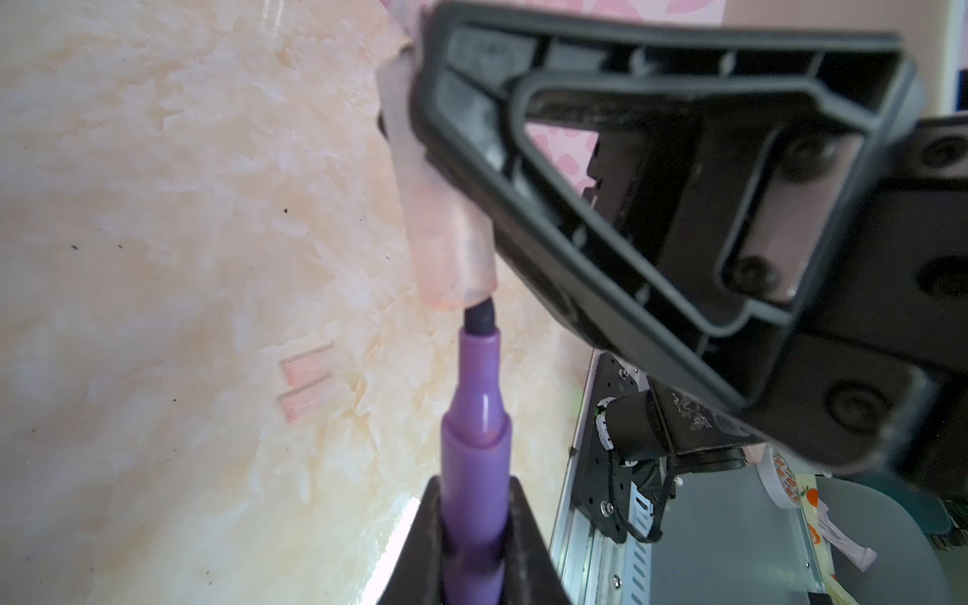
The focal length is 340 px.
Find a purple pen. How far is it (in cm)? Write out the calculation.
Position in the image: (475, 518)
Edge pixels: (441, 451), (509, 452)
Size in the image = sqrt((509 - 441)**2 + (452 - 451)**2) = 68 px
Physical size ~ 1.3 cm
Distance = focal length * physical size / size in the image = 340 * 1.3 / 68 = 6.5 cm
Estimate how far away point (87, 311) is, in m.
0.178
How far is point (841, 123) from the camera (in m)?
0.058
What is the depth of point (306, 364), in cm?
23.2
